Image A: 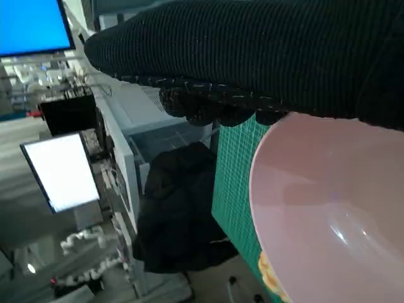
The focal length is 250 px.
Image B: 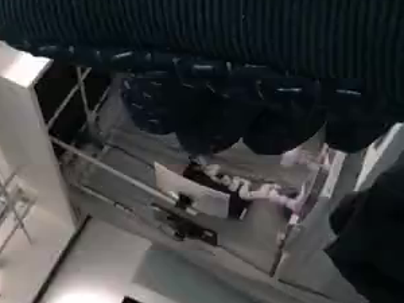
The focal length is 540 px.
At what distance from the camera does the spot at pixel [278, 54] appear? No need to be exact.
0.07 meters
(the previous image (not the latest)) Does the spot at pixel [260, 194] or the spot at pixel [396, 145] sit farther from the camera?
The spot at pixel [260, 194]
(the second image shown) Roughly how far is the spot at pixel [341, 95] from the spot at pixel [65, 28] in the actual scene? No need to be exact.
0.04 meters
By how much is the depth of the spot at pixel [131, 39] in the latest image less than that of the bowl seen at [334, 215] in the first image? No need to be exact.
0.10 meters
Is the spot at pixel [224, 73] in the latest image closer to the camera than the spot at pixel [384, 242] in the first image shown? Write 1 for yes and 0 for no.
1
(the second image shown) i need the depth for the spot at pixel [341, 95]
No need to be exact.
0.07 meters
